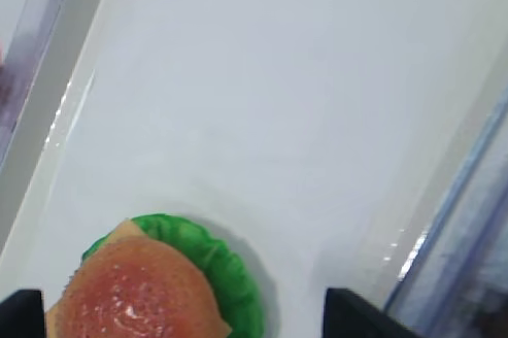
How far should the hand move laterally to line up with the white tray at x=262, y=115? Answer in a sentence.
To be in line with the white tray at x=262, y=115, the fingertips should slide 4.7 cm to the right.

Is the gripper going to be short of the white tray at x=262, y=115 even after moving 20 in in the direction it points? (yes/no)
No

